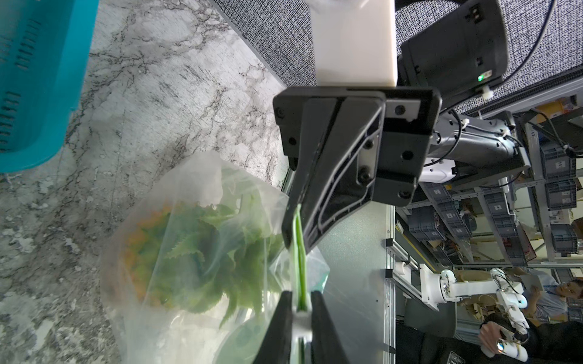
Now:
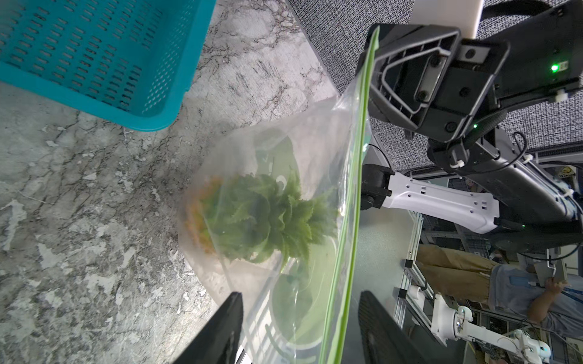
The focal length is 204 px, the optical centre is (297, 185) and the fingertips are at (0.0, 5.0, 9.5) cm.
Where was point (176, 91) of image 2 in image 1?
[56, 112]
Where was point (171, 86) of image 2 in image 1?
[45, 106]
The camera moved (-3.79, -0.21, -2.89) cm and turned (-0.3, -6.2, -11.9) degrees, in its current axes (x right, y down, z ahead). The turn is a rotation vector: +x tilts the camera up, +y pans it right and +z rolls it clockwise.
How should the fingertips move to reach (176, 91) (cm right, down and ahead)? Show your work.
In image 1: (56, 112)
Lens distortion: small
With the camera's turn undone = (56, 112) rotated by (0.3, 6.2, 11.9) degrees = (120, 77)
Disparity in x = 120 − 176 = -56 px
Pixels from centre = 120 − 297 = -177 px
Depth = (focal length × move right − pixels from centre × move ahead) / disparity = (204 × (-3.79) − (-177) × (-2.89)) / (-56) = (-773.16 − 511.53) / (-56) = -1284.69 / (-56) = 22.9 cm
Right of the camera ≈ -13.6 cm
Down from the camera ≈ -9.9 cm
From the fingertips = (right, down, depth) − fingertips = (-13.6, -9.9, 22.9) − (0.0, 5.0, 9.5) = (-13.6, -14.9, 13.4) cm
Would closing now pinch that exact spot? no
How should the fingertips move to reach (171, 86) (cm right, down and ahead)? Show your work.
In image 1: (45, 106)
Lens distortion: small
With the camera's turn undone = (45, 106) rotated by (0.3, 6.2, 11.9) degrees = (112, 71)
Disparity in x = 112 − 171 = -59 px
Pixels from centre = 112 − 297 = -185 px
Depth = (focal length × move right − pixels from centre × move ahead) / disparity = (204 × (-3.79) − (-185) × (-2.89)) / (-59) = (-773.16 − 534.65) / (-59) = -1307.81 / (-59) = 22.2 cm
Right of the camera ≈ -13.8 cm
Down from the camera ≈ -10.2 cm
From the fingertips = (right, down, depth) − fingertips = (-13.8, -10.2, 22.2) − (0.0, 5.0, 9.5) = (-13.8, -15.2, 12.7) cm
Would closing now pinch that exact spot? no
